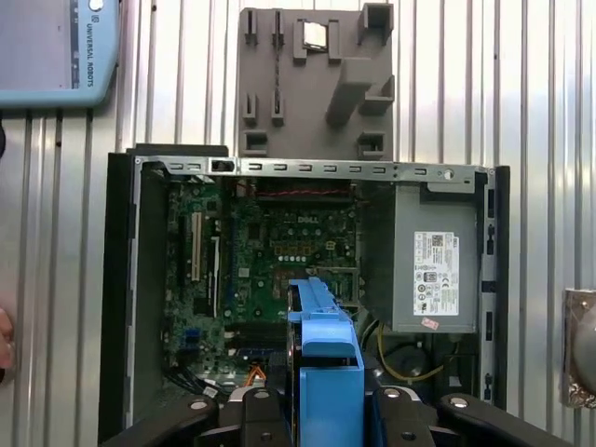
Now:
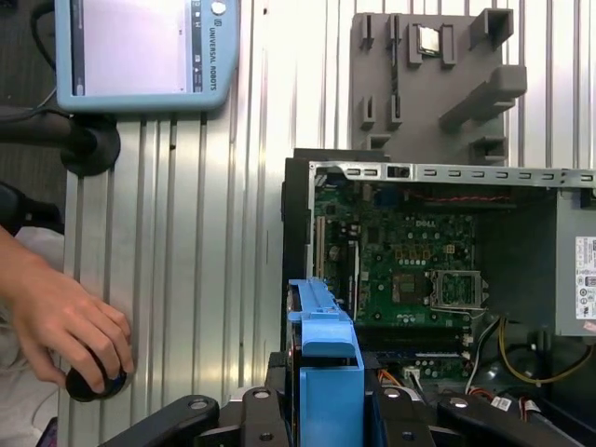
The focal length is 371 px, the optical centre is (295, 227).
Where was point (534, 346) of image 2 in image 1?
[419, 344]
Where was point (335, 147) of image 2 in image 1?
[221, 143]
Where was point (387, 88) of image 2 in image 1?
[273, 83]
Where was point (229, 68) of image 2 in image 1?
[108, 64]
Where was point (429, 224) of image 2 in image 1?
[312, 221]
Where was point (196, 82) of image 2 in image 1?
[75, 78]
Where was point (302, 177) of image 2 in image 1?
[127, 172]
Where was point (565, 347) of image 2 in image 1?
[442, 344]
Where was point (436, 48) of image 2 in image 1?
[322, 43]
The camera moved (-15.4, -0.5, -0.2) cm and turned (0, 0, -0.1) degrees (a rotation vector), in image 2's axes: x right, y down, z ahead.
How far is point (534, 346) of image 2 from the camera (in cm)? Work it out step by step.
Match in image 1: (419, 344)
Lens distortion: small
With the camera's turn undone = (419, 344) rotated by (0, 0, 0.1) degrees = (419, 344)
Disparity in x = 419 - 534 = -115 px
Pixels from centre = 419 - 295 = 124 px
Depth = (focal length × move right - pixels from centre × move ahead) / disparity = (371 × (-15.4) - 124 × (-0.2)) / (-115) = (-5713.4 - (-24.8)) / (-115) = -5688.6 / (-115) = 49.5 cm
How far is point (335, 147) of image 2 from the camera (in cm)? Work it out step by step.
Match in image 1: (221, 143)
Lens distortion: small
With the camera's turn undone = (221, 143) rotated by (0, 0, 0.1) degrees = (221, 143)
Disparity in x = 221 - 335 = -114 px
Pixels from centre = 221 - 295 = -74 px
Depth = (focal length × move right - pixels from centre × move ahead) / disparity = (371 × (-15.4) - (-74) × (-0.2)) / (-114) = (-5713.4 - 14.8) / (-114) = -5728.2 / (-114) = 50.2 cm
